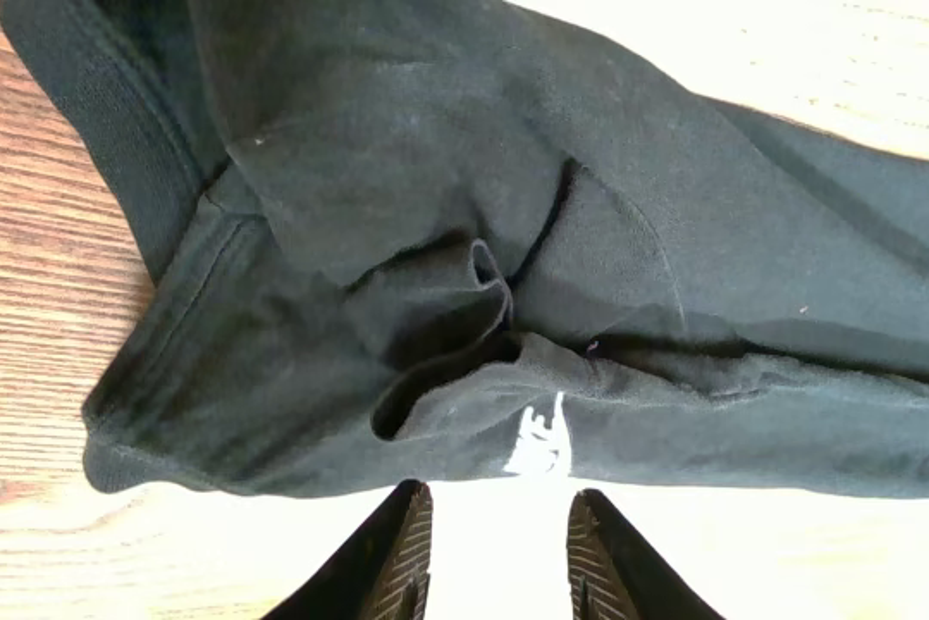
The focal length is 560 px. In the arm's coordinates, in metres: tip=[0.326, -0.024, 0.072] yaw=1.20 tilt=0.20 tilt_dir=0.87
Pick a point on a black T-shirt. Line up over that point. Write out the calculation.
Black T-shirt: pixel (520, 266)
Going straight down, the gripper lands at: (452, 297)
Gap right in the image ≈ 0.021 m
Gap up in the image ≈ 0.007 m
Image right, in the arm's axes = (cos(yaw), sin(yaw)) = (cos(1.20), sin(1.20)) = (0.362, 0.932)
Image up, in the arm's axes = (-sin(yaw), cos(yaw)) = (-0.932, 0.362)
Move = gap right · image right + gap up · image up = 0.021 · (0.362, 0.932) + 0.007 · (-0.932, 0.362) = (0.001, 0.022) m
Target = tip + move = (0.326, -0.024) + (0.001, 0.022) = (0.327, -0.002) m
Distance to move = √(0.001² + 0.022²) = 0.022 m
Lined up already (within 0.02 m)? 0.022 ≥ 0.02, so no
